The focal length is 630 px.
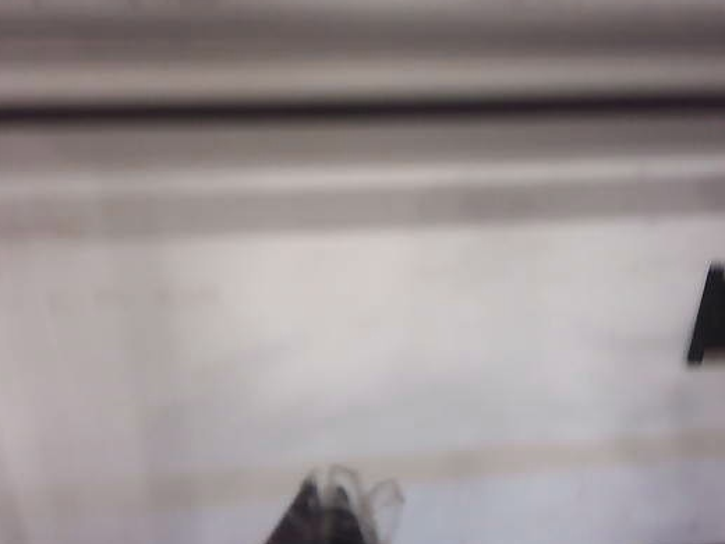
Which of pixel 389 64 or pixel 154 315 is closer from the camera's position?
pixel 389 64

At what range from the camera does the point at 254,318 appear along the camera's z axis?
0.73m

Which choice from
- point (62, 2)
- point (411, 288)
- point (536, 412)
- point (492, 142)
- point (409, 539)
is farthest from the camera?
point (409, 539)

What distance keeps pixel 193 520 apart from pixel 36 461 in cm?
21.0

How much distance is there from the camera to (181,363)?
0.74m

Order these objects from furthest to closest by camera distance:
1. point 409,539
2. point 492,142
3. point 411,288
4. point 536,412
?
1. point 409,539
2. point 536,412
3. point 411,288
4. point 492,142

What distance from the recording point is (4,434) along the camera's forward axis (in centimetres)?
75.4

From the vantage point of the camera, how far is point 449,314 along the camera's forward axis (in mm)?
758

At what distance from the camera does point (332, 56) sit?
61.9 cm

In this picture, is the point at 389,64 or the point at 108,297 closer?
the point at 389,64

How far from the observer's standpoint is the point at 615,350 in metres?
0.82

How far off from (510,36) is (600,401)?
49.9cm

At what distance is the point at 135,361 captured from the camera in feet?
2.41

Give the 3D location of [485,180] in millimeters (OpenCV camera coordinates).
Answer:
(135, -100, 684)

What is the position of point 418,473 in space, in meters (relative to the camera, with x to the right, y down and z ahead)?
(0.077, 0.275, 0.872)

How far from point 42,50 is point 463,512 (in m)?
0.78

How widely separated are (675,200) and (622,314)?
0.513 feet

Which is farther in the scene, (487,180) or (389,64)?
(487,180)

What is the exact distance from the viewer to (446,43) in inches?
24.55

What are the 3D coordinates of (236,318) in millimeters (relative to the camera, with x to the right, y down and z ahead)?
(-143, 53, 725)

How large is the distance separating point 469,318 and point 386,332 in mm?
102

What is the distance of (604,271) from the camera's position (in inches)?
29.91

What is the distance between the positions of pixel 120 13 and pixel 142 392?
0.42 meters
